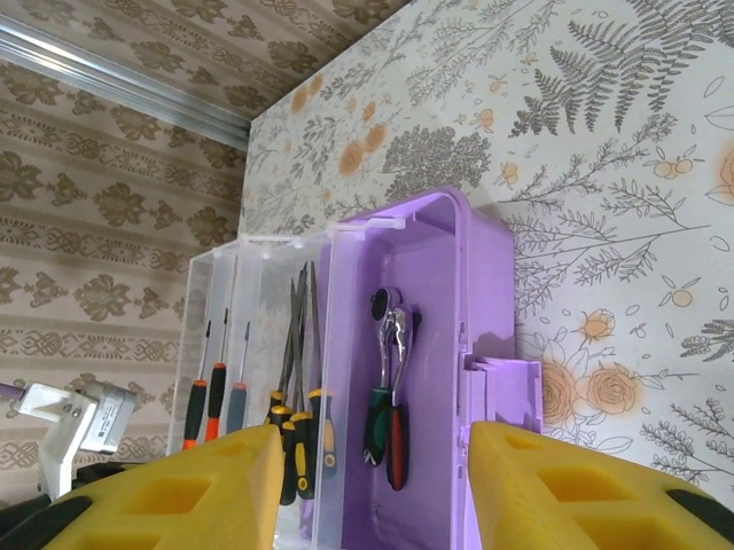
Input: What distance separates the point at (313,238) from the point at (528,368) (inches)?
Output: Just about 7.6 in.
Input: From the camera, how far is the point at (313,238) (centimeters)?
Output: It's roughly 37.1 cm from the lens.
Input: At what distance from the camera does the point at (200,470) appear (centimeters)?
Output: Looks like 7.1 cm.
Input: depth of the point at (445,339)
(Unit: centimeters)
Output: Depth: 35.7 cm.
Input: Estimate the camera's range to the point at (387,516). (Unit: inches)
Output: 14.5 in.
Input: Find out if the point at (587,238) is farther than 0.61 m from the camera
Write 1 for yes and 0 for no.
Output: 0
